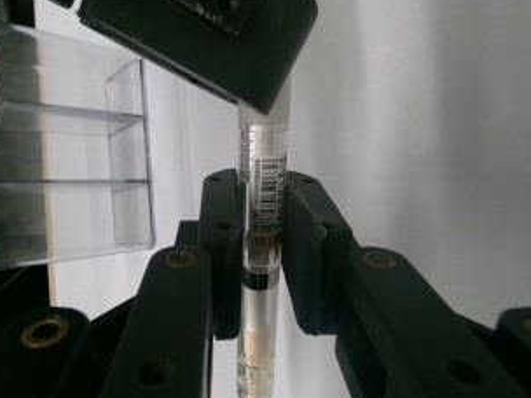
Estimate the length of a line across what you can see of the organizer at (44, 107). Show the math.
Physical size ≈ 12.3 cm
Edge pixels: (39, 32), (53, 260)
Size in the image = √((53 - 39)² + (260 - 32)²) = 228 px
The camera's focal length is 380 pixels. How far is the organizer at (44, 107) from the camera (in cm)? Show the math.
Distance from the camera = focal length · physical size / size in the image = 380 · 12.3 / 228 = 20.5 cm
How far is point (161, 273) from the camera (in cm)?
7.0
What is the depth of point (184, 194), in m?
0.218
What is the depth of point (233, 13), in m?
0.068
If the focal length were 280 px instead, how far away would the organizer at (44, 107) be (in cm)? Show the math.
Distance from the camera = focal length · physical size / size in the image = 280 · 12.3 / 228 = 15.1 cm
